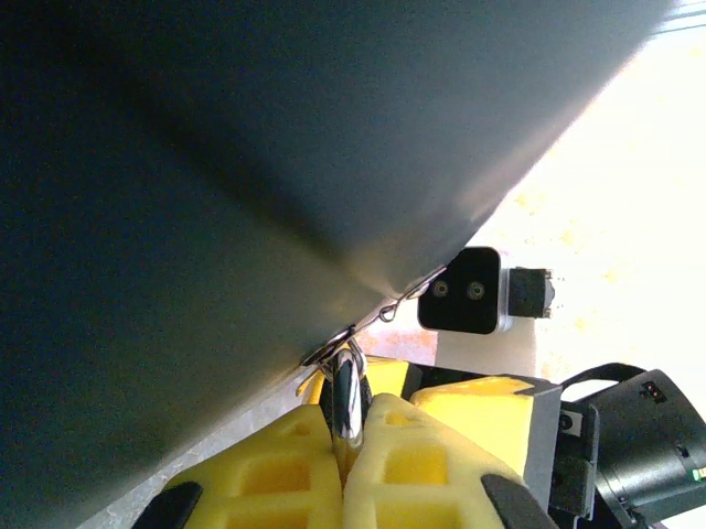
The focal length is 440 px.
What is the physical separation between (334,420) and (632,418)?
20.9 cm

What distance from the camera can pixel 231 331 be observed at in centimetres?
6.7

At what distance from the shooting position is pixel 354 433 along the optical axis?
0.075 meters

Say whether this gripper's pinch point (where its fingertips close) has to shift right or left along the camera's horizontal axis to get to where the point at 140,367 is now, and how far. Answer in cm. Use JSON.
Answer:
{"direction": "left", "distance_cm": 2.9}

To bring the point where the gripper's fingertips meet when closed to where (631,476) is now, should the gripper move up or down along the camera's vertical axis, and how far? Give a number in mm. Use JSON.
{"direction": "down", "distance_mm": 68}

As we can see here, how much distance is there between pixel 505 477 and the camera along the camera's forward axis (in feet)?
0.206

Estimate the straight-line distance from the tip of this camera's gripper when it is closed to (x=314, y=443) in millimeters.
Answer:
22

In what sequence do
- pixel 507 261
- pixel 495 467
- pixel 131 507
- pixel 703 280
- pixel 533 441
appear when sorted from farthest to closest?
pixel 703 280, pixel 507 261, pixel 131 507, pixel 533 441, pixel 495 467

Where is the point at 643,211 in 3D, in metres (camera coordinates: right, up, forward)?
(0.481, 0.089, 0.698)

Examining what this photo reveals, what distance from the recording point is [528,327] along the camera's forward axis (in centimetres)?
20.2

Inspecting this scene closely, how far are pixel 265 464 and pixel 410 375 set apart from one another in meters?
0.131

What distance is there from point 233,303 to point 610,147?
2.699 feet

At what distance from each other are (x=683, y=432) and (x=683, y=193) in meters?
0.650

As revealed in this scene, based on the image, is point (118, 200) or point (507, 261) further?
point (507, 261)

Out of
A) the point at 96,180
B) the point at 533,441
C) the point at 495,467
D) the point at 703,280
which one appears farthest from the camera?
the point at 703,280

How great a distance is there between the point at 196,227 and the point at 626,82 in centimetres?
88.6

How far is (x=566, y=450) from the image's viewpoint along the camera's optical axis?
17.0 centimetres

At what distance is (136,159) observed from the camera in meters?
0.039

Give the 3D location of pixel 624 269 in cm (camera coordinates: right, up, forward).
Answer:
(44.6, -0.6, 69.2)

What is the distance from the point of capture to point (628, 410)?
219 millimetres

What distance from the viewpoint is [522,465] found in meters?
0.118

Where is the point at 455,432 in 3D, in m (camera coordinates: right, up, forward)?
(0.019, -0.029, 0.076)

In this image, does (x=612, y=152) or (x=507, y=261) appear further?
(x=612, y=152)

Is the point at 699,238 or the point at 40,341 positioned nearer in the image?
the point at 40,341

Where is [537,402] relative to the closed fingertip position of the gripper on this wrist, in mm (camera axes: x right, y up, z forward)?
(55, -6, 33)

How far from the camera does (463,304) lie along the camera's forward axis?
8.21 inches

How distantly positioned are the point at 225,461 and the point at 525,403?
0.089m
